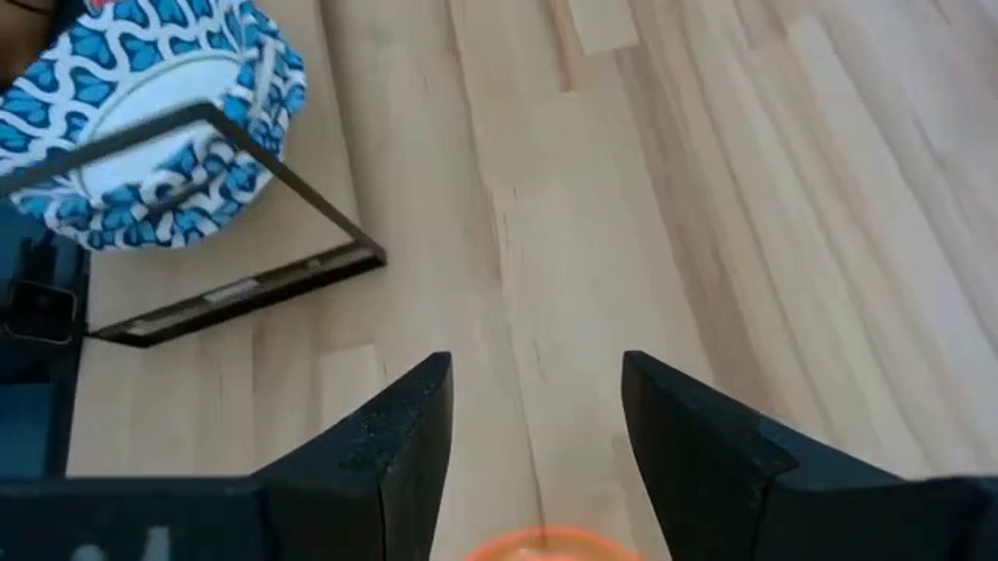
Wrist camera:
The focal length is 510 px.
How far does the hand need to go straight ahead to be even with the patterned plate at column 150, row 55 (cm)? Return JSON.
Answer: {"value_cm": 28.9}
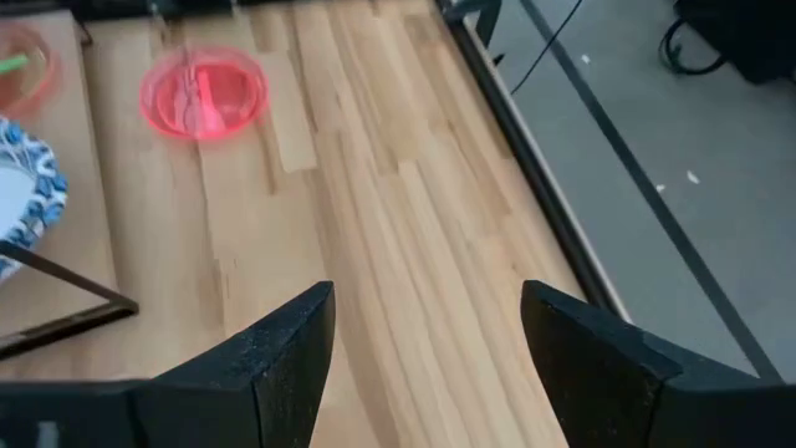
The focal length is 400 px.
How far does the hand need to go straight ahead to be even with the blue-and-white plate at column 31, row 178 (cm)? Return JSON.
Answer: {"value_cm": 24.7}
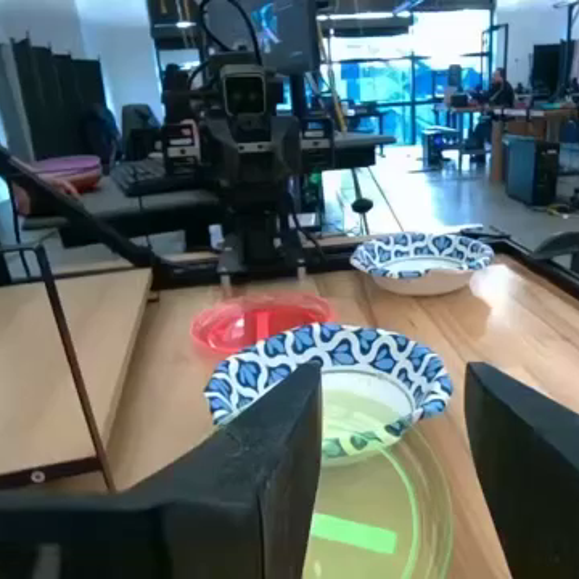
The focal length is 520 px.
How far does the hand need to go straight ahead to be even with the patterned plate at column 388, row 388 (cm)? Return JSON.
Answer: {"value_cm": 28.4}
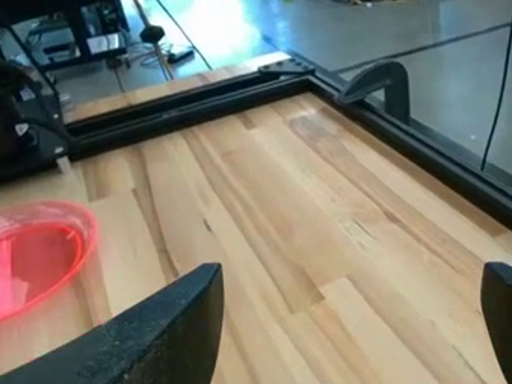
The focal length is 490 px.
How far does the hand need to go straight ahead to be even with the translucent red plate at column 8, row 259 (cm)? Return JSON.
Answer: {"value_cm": 27.0}
